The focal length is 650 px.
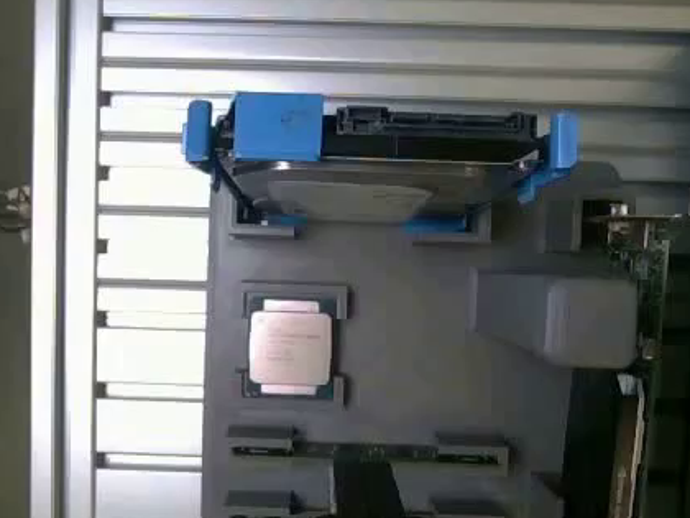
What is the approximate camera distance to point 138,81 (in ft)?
1.168

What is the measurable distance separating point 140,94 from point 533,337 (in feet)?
0.816

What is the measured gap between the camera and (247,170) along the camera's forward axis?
21.1 cm

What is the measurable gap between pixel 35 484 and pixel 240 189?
0.224m

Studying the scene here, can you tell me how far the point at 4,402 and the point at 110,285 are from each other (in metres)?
0.998

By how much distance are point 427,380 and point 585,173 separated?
0.137 meters

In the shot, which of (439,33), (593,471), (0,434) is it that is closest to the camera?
(593,471)

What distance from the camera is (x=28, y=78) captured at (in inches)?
46.73

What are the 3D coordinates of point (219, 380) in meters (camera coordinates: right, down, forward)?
(-0.068, 0.066, 0.346)

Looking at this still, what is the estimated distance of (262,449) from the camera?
1.082 ft

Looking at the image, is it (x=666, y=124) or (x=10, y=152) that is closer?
(x=666, y=124)

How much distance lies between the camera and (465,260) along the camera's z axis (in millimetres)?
349

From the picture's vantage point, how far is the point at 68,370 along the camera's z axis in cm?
35.6

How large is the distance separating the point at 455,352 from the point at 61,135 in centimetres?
24.8

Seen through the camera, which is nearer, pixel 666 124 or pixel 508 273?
pixel 508 273

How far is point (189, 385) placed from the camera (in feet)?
1.157

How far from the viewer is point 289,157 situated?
19.3 cm

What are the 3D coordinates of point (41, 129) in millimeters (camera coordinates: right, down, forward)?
(-167, -72, 351)

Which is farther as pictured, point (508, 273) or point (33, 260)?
point (33, 260)

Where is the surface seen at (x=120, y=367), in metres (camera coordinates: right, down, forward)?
(-0.125, 0.061, 0.352)

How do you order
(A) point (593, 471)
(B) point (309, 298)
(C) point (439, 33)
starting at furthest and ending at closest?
(C) point (439, 33), (B) point (309, 298), (A) point (593, 471)

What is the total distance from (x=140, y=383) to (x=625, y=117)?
11.92 inches

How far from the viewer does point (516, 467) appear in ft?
1.138
